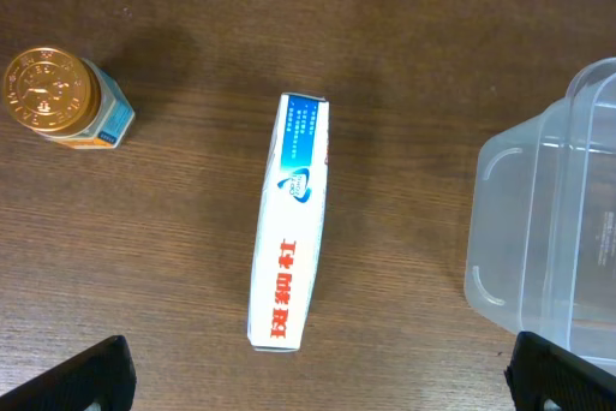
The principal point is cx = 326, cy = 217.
Give the 3D coordinates of the gold lid relative to the camera origin, in mm, with the axis convention x right, y down, z forward.
Answer: -123, -58, 173
